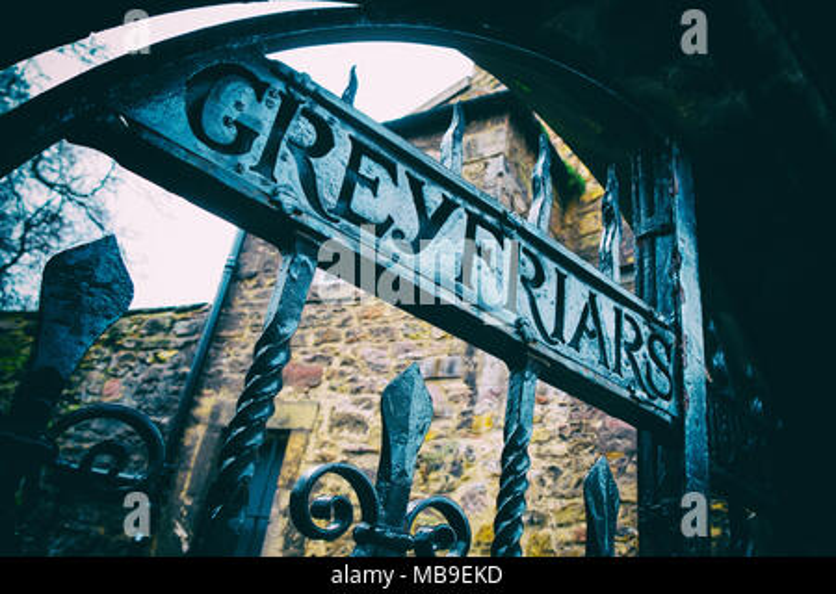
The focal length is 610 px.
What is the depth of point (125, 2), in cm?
68.8
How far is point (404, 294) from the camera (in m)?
0.827
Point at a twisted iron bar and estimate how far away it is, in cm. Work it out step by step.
Location: (255, 403)
Endpoints: (210, 552), (303, 240)
Apparent span = √((303 - 210)² + (552 - 240)²) = 326 px
Physical span ≈ 35.2 cm
Depth = focal length · physical span / apparent span = 610 · 35.2 / 326 = 65.9 cm
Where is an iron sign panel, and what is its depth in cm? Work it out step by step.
Location: (400, 229)
Endpoints: (132, 84), (673, 385)
Apparent span = √((673 - 132)² + (385 - 84)²) = 619 px
Physical span ≈ 86.8 cm
Depth = focal length · physical span / apparent span = 610 · 86.8 / 619 = 85.5 cm
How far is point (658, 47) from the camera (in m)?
1.175
